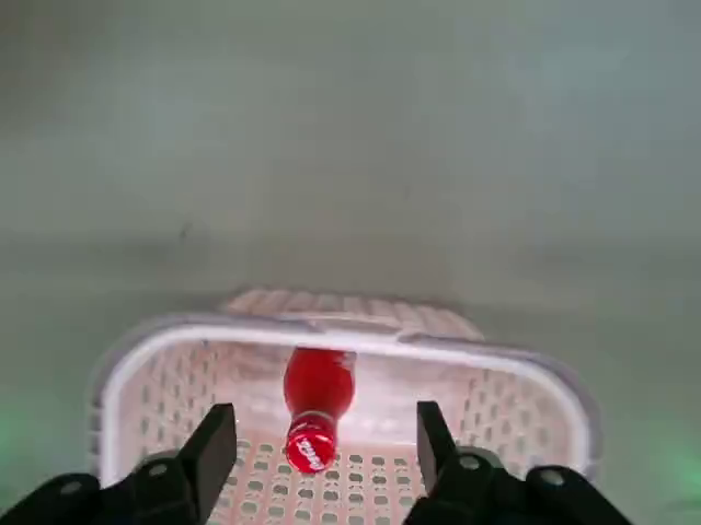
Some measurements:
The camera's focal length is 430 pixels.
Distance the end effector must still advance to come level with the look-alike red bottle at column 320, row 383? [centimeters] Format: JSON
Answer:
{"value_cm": 14}
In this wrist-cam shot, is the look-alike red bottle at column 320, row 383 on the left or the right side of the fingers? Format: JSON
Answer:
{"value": "left"}
